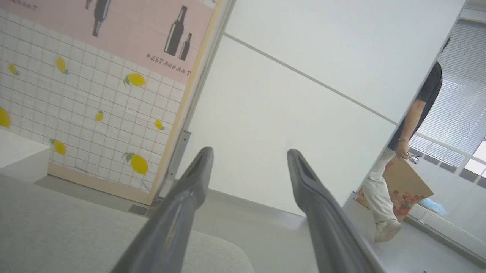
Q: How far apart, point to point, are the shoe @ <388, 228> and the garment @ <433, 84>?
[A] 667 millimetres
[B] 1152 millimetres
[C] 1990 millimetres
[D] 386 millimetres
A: B
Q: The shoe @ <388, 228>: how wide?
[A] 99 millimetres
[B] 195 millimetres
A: B
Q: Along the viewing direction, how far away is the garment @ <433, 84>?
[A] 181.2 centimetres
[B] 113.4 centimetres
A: B
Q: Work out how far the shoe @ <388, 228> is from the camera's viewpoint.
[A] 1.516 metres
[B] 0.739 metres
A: A
